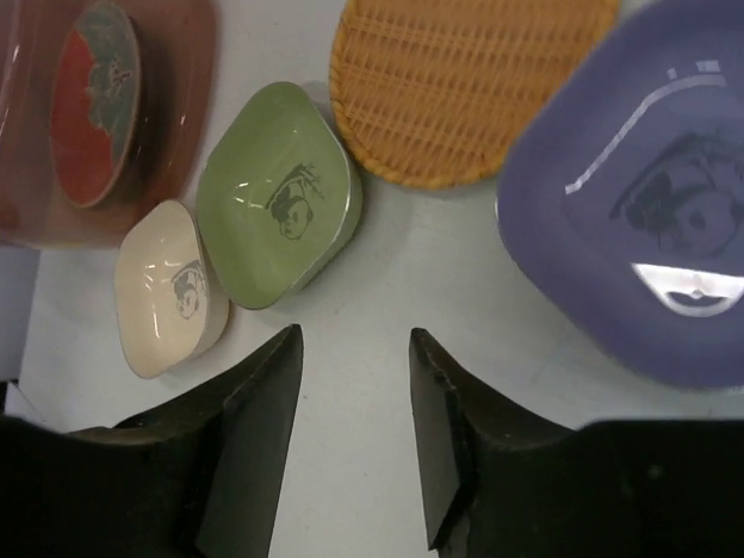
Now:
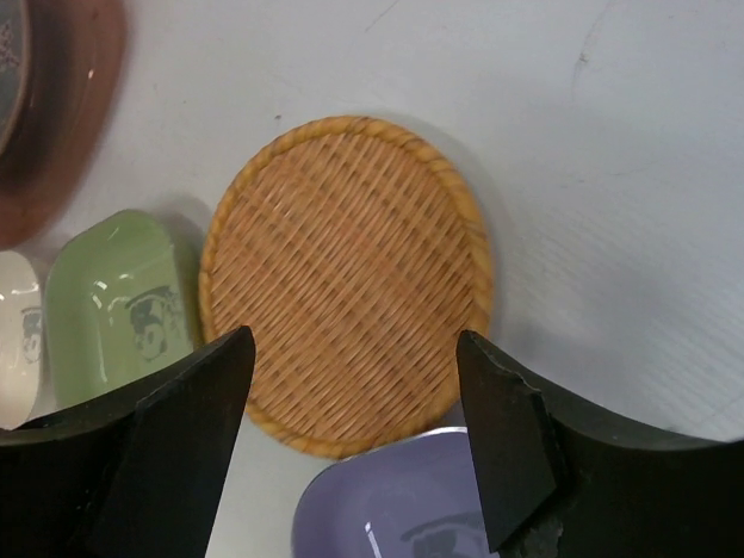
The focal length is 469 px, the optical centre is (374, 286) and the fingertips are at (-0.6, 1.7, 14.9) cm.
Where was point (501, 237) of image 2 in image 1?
out of view
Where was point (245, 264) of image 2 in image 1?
[368, 80]
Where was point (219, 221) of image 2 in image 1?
[337, 55]
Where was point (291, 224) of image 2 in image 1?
[399, 27]
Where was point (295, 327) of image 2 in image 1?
[431, 101]
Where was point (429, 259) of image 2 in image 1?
out of view
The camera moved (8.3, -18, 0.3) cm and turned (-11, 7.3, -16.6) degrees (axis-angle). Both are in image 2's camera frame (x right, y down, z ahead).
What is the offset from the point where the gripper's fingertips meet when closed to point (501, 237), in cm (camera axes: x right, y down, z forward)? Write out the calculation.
In image 1: out of view, so can't triangulate
Depth ≈ 22.4 cm
Right of the camera = (x - centre x) · depth / focal length = (501 - 374) · 22.4 / 469 = 6.1 cm
Down from the camera = (y - centre y) · depth / focal length = (237 - 286) · 22.4 / 469 = -2.3 cm
Offset = (right, down, depth) - fingertips = (6.1, -2.3, 22.4) - (-0.6, 1.7, 14.9) = (6.7, -4.0, 7.5) cm
Would closing now pinch that exact spot? no
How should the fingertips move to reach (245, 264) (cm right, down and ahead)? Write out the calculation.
In image 1: (368, 80)
Lens distortion: small
Without the rotation = (368, 80) rotated by (11, -7.3, 16.6) degrees = (385, -39)
Disparity in y = -39 - 264 = -303 px
Pixels from centre = -39 - 286 = -325 px
Depth = (focal length · move down - pixels from centre · move ahead) / disparity = (469 · (-18) - (-325) · 0.3) / (-303) = (-8442 - (-97.5)) / (-303) = -8344.5 / (-303) = 27.5 cm
Right of the camera = (x - centre x) · depth / focal length = (245 - 374) · 27.5 / 469 = -7.6 cm
Down from the camera = (y - centre y) · depth / focal length = (264 - 286) · 27.5 / 469 = -1.3 cm
Offset = (right, down, depth) - fingertips = (-7.6, -1.3, 27.5) - (-0.6, 1.7, 14.9) = (-7.0, -3.0, 12.6) cm
Would closing now pinch that exact spot? no
